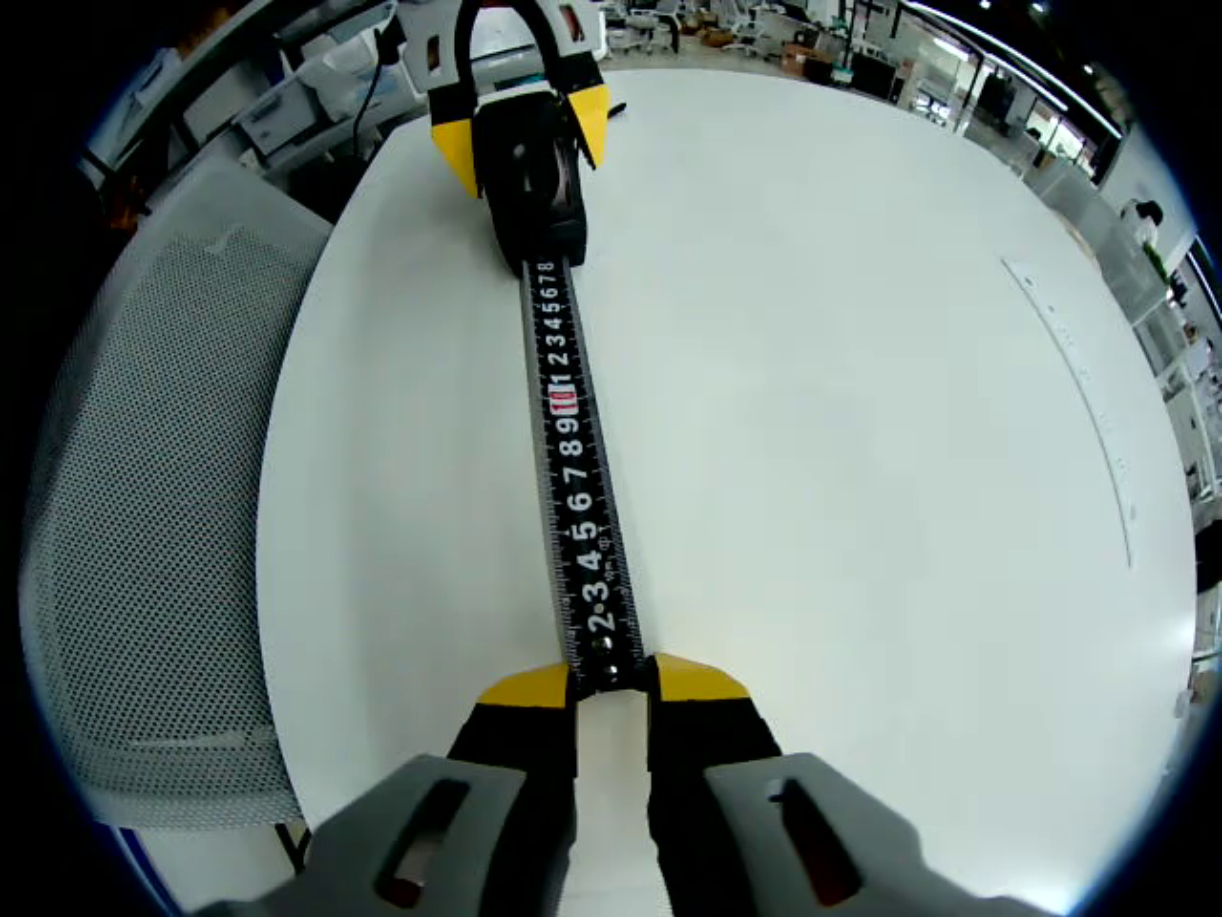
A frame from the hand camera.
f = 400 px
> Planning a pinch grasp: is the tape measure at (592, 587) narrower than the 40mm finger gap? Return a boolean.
true
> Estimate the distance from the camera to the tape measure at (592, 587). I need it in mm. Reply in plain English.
Measured from the camera, the tape measure at (592, 587) is 122mm away.
